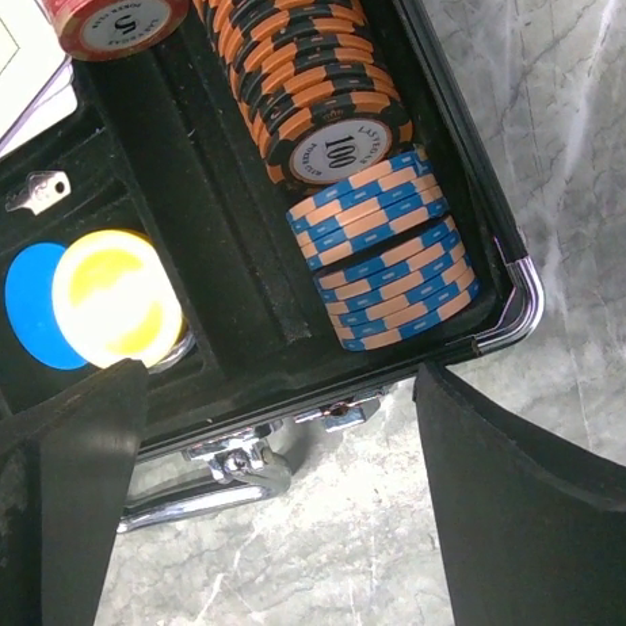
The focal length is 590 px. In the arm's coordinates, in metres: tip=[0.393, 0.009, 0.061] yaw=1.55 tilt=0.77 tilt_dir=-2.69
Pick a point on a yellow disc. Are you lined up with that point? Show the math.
Yellow disc: at (111, 293)
Spot straight below the gripper: (303, 354)
Offset right in the picture ~ -0.076 m
Offset up in the picture ~ 0.010 m
Picture right, in the arm's axes = (cos(yaw), sin(yaw)) = (cos(1.55), sin(1.55)) = (0.021, 1.000)
Picture up, in the arm's axes = (-sin(yaw), cos(yaw)) = (-1.000, 0.021)
Move = offset right * picture right + offset up * picture up = -0.076 * (0.021, 1.000) + 0.010 * (-1.000, 0.021) = (-0.012, -0.076) m
Goal = tip + move = (0.393, 0.009) + (-0.012, -0.076) = (0.381, -0.067) m
Distance to move = sqrt((-0.012)**2 + (-0.076)**2) = 0.077 m
Lined up (within 0.02 m)? 0.077 >= 0.02, so no
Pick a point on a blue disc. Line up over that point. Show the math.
Blue disc: at (37, 260)
Spot straight below the gripper: (303, 354)
Offset right in the picture ~ -0.116 m
Offset up in the picture ~ 0.018 m
Picture right, in the arm's axes = (cos(yaw), sin(yaw)) = (cos(1.55), sin(1.55)) = (0.021, 1.000)
Picture up, in the arm's axes = (-sin(yaw), cos(yaw)) = (-1.000, 0.021)
Move = offset right * picture right + offset up * picture up = -0.116 * (0.021, 1.000) + 0.018 * (-1.000, 0.021) = (-0.020, -0.116) m
Goal = tip + move = (0.393, 0.009) + (-0.020, -0.116) = (0.373, -0.107) m
Distance to move = sqrt((-0.020)**2 + (-0.116)**2) = 0.118 m
Already lined up (within 0.02 m)? 0.118 >= 0.02, so no
